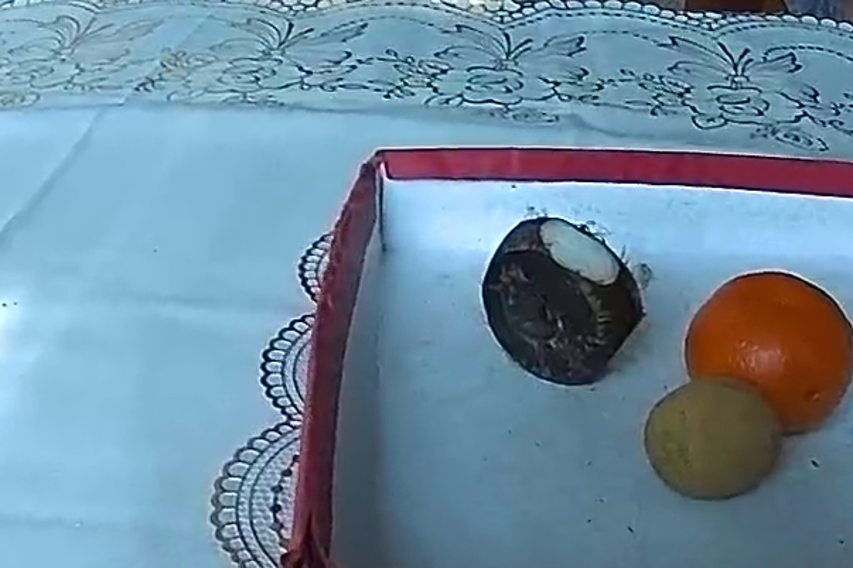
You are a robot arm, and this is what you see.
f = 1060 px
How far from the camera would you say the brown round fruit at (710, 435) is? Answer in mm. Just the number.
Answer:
233
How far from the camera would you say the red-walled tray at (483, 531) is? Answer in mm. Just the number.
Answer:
231
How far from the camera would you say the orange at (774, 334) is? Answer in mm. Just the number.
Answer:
254
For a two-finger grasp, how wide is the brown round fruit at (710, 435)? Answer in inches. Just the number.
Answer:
1.2
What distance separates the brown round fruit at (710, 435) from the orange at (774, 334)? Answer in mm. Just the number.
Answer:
38
